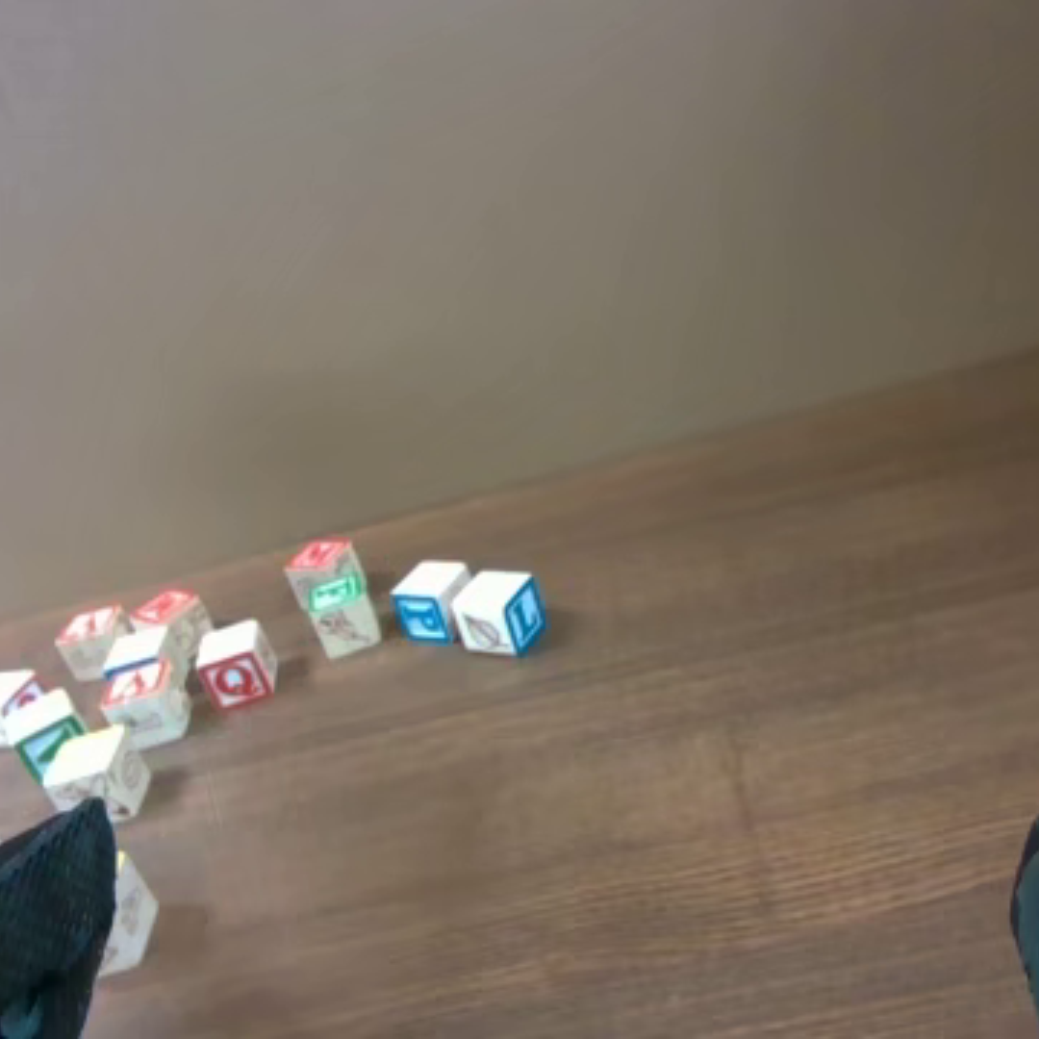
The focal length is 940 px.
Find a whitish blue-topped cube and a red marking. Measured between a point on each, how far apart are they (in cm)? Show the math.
Whitish blue-topped cube: pixel (422, 595), depth ≈ 47.3 cm
Red marking: pixel (321, 552), depth ≈ 54.1 cm
Offset in the image plane ≈ 7.1 cm
Depth offset = 54.1 − 47.3 = 6.8 cm
Total distance = √(offset in the image plane² + depth offset²) = √(7.1² + 6.8²) = 9.8 cm
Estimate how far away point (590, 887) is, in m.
0.321
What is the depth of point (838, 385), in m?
0.624
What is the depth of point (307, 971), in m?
0.318
